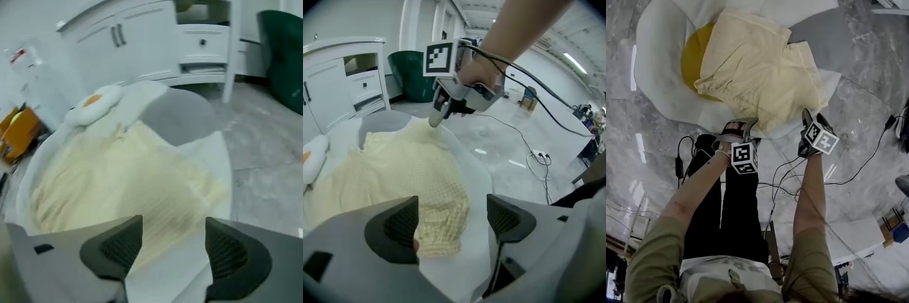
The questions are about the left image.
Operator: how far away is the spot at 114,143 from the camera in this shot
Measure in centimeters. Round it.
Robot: ~31 cm
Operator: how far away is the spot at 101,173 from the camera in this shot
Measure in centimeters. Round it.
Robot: ~23 cm
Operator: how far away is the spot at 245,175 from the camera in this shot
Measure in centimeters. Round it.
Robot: ~34 cm
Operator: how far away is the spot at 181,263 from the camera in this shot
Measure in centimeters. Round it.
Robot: ~10 cm
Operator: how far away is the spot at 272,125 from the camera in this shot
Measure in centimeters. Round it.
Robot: ~43 cm
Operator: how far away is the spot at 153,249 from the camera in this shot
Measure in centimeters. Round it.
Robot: ~11 cm
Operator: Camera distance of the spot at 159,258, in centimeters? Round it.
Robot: ~10 cm
